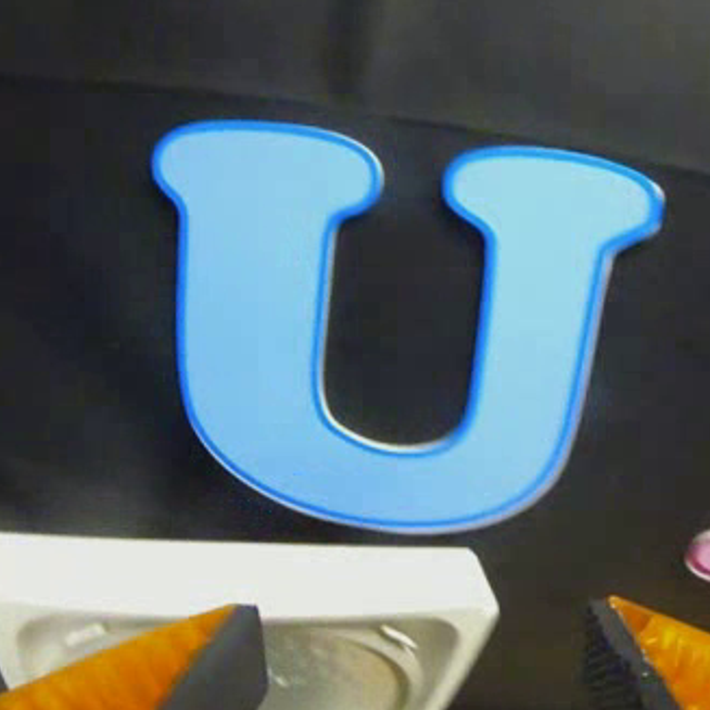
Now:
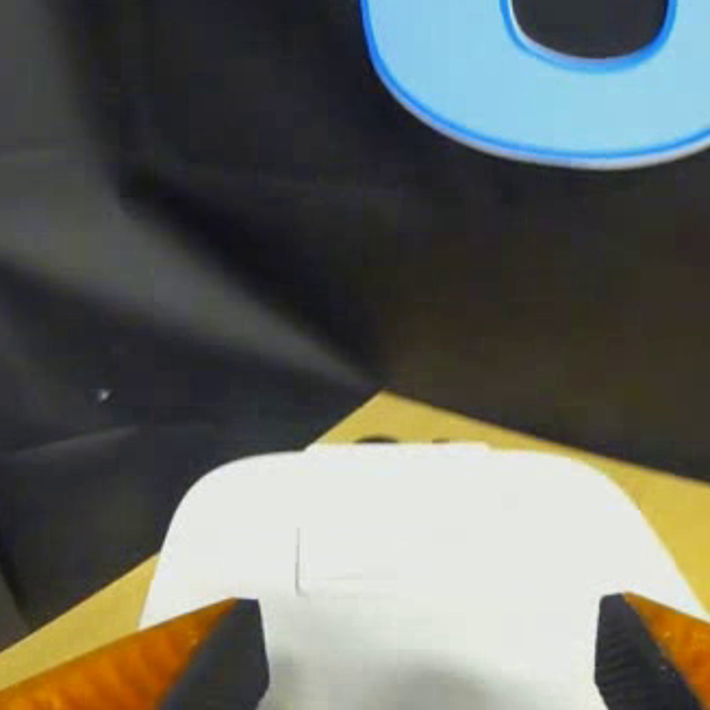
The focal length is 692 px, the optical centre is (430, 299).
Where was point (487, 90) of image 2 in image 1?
[295, 459]
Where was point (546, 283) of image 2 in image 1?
hidden
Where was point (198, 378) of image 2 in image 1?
hidden
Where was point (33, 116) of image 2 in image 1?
out of view
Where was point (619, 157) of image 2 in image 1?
[412, 526]
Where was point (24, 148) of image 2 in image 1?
out of view
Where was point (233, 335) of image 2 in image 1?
hidden
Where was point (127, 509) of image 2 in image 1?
out of view
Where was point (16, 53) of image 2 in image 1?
out of view
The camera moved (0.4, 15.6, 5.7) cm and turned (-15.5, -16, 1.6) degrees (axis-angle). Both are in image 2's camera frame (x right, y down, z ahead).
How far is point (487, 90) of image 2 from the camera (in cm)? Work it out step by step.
Same point in image 1: (295, 459)
Lens distortion: too large to triangulate
Estimated depth ≈ 46.1 cm
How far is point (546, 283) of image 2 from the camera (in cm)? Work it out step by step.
Same point in image 1: hidden, so can't triangulate
Estimated depth ≈ 54.9 cm
